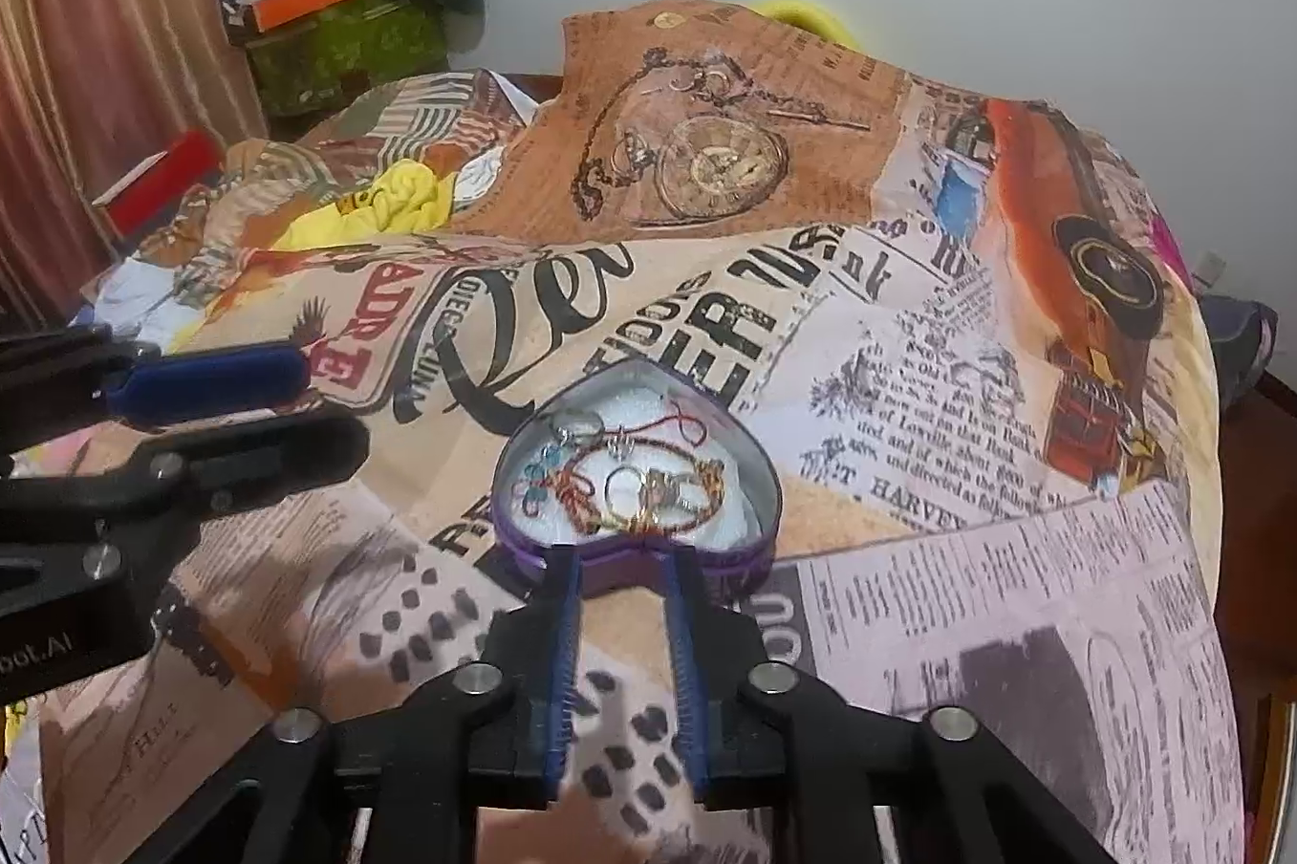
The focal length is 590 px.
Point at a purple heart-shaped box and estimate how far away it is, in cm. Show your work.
Position in the image: (757, 496)
Endpoints: (498, 459), (781, 489)
Size in pixels = √((781 − 498)² + (489 − 459)²) = 285 px
Real size ≈ 10.1 cm
Depth = focal length × real size / size in pixels = 590 × 10.1 / 285 = 20.9 cm
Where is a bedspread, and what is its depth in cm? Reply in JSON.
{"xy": [919, 324], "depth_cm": 28.6}
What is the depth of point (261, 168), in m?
0.804
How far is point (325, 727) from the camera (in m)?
0.063
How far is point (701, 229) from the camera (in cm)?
48.6
